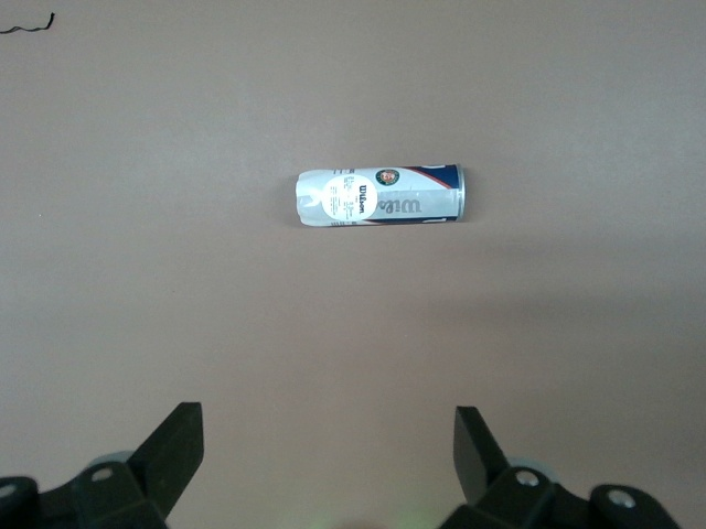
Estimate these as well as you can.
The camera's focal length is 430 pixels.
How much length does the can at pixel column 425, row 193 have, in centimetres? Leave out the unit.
21.0
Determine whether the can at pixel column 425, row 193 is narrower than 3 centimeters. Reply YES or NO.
NO
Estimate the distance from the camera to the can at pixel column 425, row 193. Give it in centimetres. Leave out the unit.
53.0
